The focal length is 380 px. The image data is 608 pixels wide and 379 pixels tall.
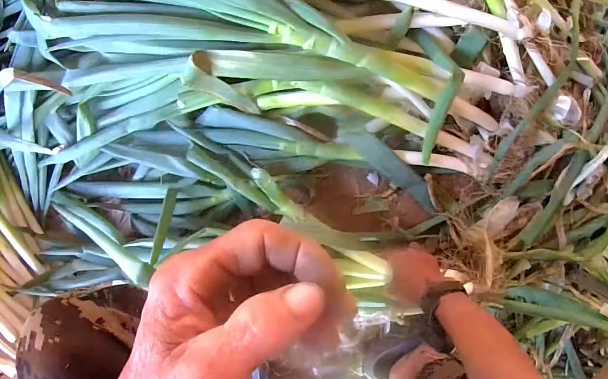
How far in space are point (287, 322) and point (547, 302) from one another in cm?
68.6

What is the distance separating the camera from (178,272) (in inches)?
6.02

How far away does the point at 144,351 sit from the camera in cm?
14.4

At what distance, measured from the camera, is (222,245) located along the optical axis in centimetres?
15.9

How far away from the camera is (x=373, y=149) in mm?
601

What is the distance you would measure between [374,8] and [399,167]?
26.9 cm

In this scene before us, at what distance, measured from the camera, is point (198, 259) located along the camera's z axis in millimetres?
156

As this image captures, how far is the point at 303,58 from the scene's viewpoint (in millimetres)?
468

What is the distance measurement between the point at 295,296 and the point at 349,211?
510 millimetres

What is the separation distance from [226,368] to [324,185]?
54.7 cm

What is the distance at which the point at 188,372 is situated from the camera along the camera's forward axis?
13.0 cm

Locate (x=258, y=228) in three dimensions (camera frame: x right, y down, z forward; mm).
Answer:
(-20, 17, 162)

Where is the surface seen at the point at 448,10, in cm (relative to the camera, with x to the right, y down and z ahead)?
(19.3, -25.8, 46.1)

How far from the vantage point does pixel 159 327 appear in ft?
0.474

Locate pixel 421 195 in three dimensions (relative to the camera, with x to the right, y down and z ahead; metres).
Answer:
(0.210, 0.008, 0.656)

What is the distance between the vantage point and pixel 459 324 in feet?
1.362
